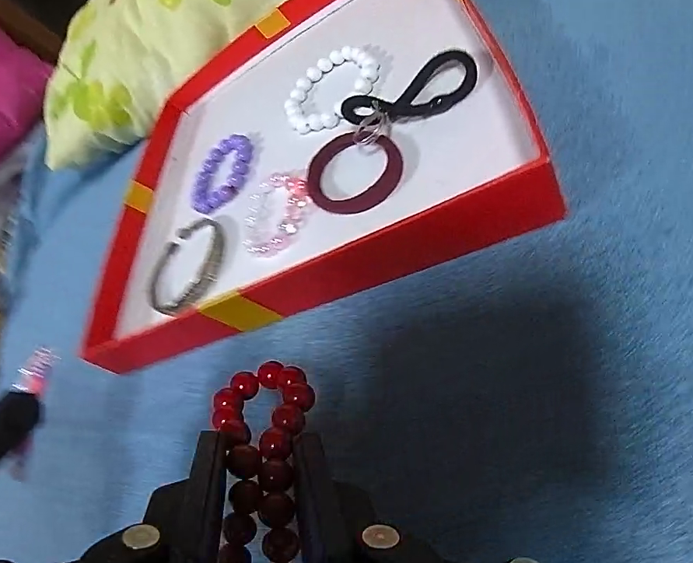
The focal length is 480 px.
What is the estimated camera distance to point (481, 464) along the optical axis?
12.9 centimetres

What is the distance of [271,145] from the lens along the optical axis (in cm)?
27.9

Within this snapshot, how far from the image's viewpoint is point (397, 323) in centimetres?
17.2

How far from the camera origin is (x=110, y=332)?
27.4 cm

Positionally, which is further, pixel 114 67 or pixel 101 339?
pixel 114 67

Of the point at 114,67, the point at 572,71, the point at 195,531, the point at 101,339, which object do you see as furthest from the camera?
the point at 114,67

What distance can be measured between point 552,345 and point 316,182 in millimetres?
138

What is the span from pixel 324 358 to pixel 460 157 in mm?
98

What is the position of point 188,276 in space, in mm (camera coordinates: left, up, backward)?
(91, 4, -267)

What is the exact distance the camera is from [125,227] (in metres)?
0.314

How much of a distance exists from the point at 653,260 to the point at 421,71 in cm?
14.3

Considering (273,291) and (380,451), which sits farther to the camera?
(273,291)

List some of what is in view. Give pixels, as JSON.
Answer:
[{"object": "cloth", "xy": [673, 356]}, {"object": "red bracelet", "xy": [265, 473]}]

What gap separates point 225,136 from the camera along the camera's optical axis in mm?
330

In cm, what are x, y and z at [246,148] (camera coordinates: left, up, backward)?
(6.0, 8.3, -28.5)

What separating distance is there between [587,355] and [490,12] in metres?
0.200

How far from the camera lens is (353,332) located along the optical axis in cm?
18.1

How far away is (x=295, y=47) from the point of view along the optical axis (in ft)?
1.092
